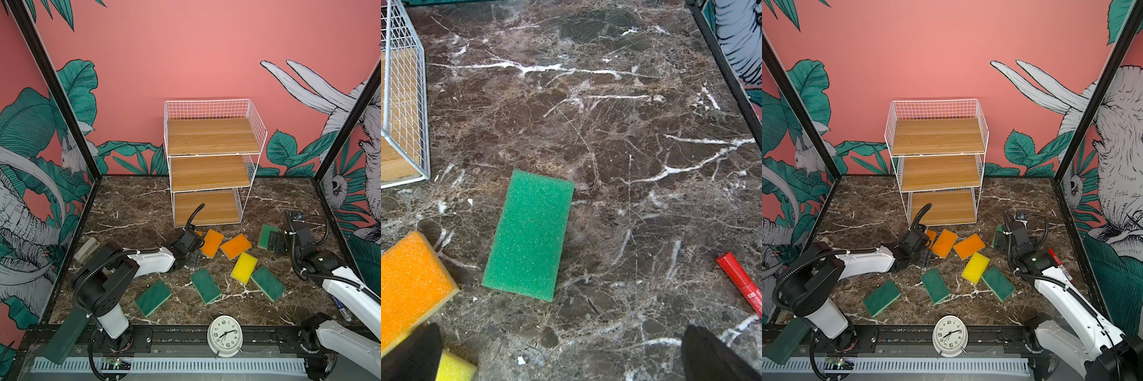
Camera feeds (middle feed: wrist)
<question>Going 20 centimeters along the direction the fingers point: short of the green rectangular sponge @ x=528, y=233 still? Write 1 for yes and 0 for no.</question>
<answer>0</answer>
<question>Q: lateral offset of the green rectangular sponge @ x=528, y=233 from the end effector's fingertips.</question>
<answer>left by 2.8 centimeters</answer>
